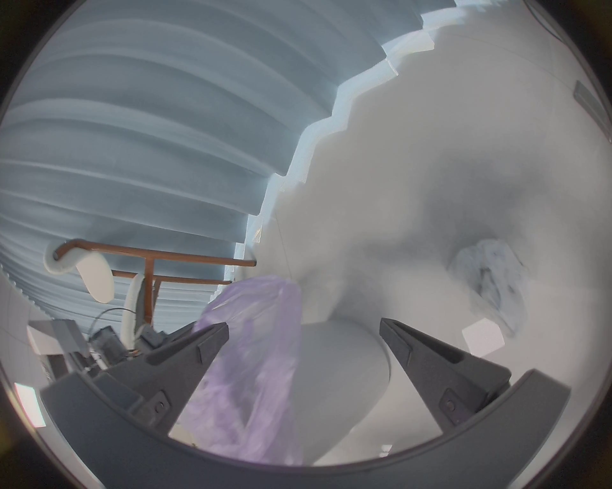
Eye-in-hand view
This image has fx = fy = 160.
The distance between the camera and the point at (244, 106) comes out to 35 centimetres.
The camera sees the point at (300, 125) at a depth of 45 centimetres.
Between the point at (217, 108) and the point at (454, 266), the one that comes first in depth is the point at (454, 266).
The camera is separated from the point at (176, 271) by 72 centimetres.
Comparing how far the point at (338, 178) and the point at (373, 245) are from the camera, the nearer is the point at (373, 245).
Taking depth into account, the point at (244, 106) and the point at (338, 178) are 33 centimetres apart.
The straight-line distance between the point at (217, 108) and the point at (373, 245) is 49 centimetres.
